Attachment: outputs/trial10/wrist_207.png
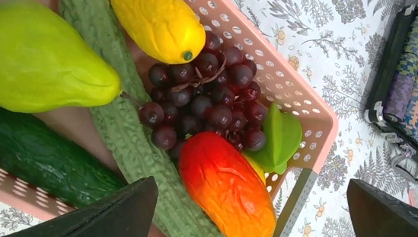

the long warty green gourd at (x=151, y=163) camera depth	10.6 in
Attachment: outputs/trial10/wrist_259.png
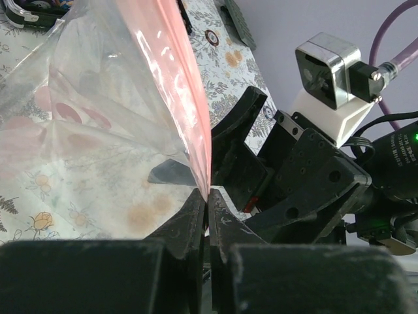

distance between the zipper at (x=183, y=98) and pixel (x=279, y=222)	4.2 in
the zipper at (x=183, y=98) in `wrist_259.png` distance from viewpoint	4.1 in
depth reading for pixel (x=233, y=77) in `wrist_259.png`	25.2 in
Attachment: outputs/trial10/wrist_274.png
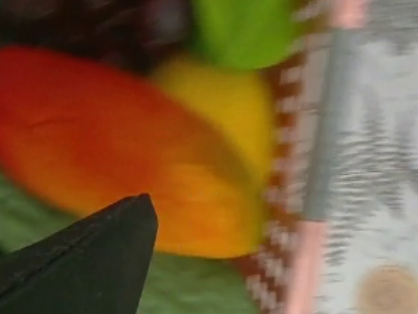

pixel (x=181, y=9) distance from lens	9.9 in
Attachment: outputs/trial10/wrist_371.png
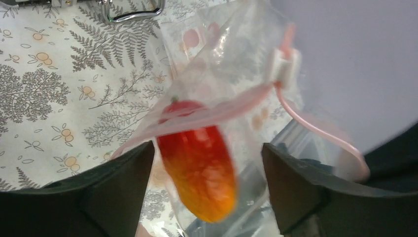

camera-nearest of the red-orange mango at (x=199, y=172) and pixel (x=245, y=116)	the red-orange mango at (x=199, y=172)
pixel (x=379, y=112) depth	22.3 in
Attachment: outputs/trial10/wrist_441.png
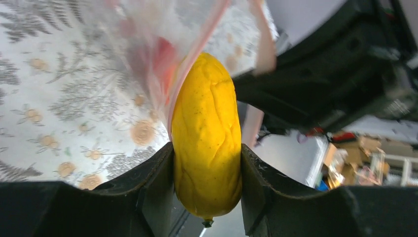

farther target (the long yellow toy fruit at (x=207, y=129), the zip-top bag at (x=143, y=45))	the zip-top bag
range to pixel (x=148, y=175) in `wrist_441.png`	3.4 in
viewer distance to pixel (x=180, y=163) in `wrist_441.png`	4.9 in
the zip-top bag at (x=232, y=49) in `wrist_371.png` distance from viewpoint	18.3 in
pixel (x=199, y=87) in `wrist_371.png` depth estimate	15.8 in
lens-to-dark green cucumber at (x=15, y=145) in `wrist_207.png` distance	9.7 in
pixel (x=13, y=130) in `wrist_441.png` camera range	9.5 in
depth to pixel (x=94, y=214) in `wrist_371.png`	2.9 in
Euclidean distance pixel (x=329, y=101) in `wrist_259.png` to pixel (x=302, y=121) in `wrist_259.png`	1.1 in
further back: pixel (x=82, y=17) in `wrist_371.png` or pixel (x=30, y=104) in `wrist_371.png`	pixel (x=82, y=17) in `wrist_371.png`
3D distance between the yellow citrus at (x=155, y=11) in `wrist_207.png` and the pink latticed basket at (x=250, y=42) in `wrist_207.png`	3.9 in
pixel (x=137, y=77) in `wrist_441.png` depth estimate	13.3 in
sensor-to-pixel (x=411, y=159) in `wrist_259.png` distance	8.2 in
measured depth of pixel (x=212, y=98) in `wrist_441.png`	5.0 in
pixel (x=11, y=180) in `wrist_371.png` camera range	9.1 in
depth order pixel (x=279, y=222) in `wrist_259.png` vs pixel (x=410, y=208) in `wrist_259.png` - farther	pixel (x=410, y=208) in `wrist_259.png`
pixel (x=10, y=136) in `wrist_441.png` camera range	9.4 in
